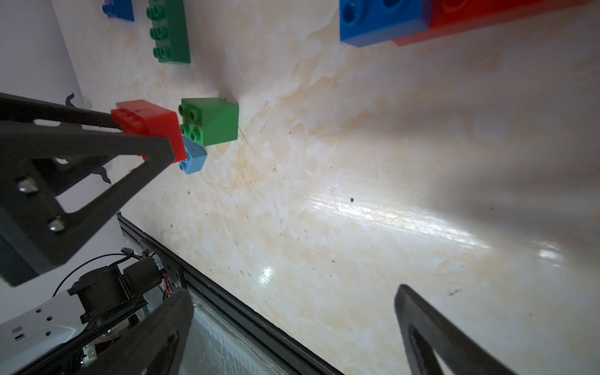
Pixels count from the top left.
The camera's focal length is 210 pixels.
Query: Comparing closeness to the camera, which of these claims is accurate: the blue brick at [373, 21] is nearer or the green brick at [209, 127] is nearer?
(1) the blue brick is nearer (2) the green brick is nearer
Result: 1
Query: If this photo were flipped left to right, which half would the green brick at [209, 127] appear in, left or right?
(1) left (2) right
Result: 2
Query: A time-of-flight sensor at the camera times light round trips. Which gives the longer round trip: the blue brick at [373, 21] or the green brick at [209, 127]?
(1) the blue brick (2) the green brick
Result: 2
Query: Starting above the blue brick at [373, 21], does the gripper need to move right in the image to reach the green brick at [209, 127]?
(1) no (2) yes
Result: 1
